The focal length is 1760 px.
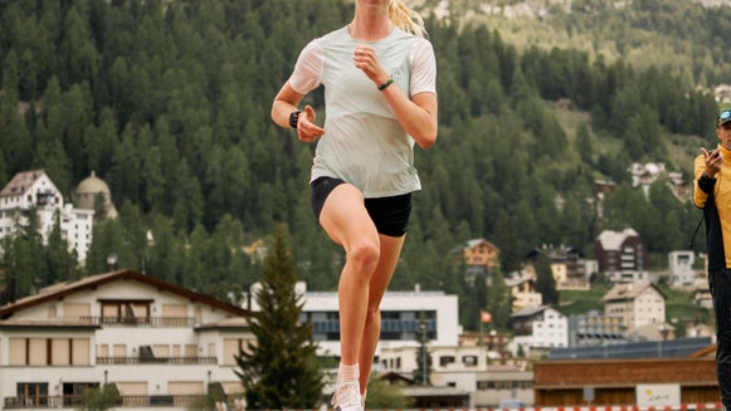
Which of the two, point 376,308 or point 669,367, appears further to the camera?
point 669,367

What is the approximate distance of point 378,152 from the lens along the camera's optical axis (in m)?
11.2

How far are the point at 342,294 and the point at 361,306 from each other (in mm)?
140

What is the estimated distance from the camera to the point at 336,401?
11062 millimetres

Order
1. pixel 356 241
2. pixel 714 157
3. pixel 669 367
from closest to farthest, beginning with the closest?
pixel 356 241
pixel 714 157
pixel 669 367

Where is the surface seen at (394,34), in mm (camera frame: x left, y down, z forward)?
(-189, -1116, 11442)

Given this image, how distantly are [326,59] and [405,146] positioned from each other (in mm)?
800

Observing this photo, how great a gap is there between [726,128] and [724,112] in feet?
1.03

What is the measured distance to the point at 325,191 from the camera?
11.1 m

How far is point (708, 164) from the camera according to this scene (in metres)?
14.4

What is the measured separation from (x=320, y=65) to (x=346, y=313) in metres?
1.67

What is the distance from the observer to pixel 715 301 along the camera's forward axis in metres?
14.8

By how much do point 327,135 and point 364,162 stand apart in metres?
0.29

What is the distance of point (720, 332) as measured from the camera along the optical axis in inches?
582

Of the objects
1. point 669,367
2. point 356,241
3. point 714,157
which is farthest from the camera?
point 669,367

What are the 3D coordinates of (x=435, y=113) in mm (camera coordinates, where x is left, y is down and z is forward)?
(-446, -581, 11108)

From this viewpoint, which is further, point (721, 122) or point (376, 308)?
point (721, 122)

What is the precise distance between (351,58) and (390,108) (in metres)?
0.48

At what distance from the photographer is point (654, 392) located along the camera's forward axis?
78.6m

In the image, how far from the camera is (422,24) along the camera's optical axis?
1177 centimetres

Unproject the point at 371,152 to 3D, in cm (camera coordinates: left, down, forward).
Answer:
(-4, -34, 1119)

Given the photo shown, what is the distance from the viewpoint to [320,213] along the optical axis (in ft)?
36.6

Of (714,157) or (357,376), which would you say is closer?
(357,376)
